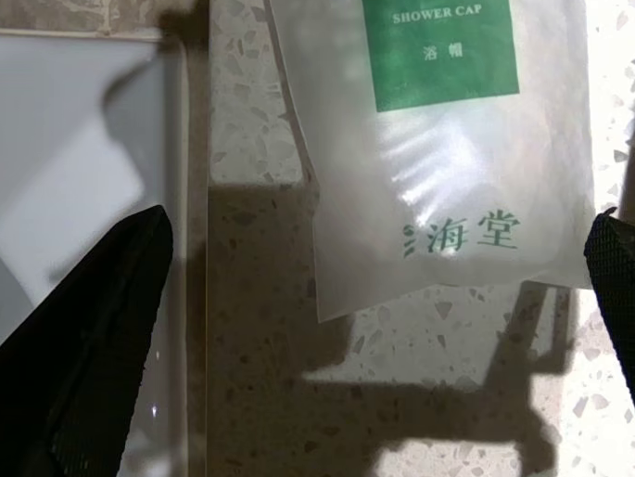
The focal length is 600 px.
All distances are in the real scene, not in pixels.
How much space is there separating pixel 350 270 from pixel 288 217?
2.4 cm

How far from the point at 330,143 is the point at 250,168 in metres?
0.025

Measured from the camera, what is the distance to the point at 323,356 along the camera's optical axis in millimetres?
155

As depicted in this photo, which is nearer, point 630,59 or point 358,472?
point 630,59

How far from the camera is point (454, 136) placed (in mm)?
123

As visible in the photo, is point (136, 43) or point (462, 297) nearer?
point (462, 297)

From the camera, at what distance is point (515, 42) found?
0.123 m

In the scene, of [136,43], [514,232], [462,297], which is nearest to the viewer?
[514,232]

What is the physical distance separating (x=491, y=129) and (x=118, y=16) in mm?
337

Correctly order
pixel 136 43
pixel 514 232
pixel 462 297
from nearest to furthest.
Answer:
pixel 514 232
pixel 462 297
pixel 136 43

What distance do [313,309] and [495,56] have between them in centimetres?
7.2

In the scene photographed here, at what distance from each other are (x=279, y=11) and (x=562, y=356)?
0.351 ft

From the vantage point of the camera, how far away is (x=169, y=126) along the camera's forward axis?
38.2 centimetres

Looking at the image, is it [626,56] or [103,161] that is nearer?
[626,56]

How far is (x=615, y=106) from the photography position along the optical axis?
13.5 centimetres

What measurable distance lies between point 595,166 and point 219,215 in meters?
0.089

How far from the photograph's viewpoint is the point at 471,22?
12.2 cm

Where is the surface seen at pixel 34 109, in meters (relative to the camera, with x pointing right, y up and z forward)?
(-0.178, 0.080, 0.387)

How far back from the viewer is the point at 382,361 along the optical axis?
154 mm

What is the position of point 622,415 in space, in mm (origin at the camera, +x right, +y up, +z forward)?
(79, -46, 153)

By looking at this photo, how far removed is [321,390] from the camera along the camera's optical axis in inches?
6.19

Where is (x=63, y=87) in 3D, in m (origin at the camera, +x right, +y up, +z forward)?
(-0.158, 0.093, 0.383)

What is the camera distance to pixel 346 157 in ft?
0.417
